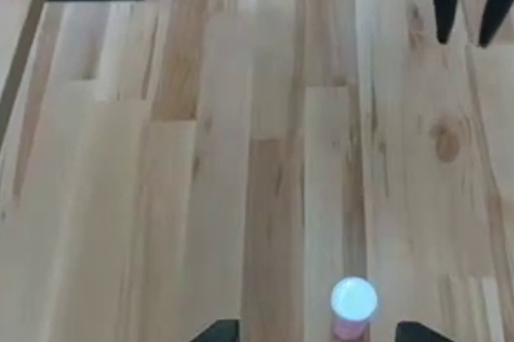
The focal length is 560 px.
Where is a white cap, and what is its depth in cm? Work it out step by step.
Location: (355, 295)
Opposite edges: (332, 300), (377, 300)
Apparent span = 377 - 332 = 45 px
Real span ~ 2.6 cm
Distance = focal length * real span / apparent span = 560 * 2.6 / 45 = 32.4 cm
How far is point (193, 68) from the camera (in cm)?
47.3
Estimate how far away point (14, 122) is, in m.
0.464
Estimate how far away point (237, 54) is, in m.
0.476
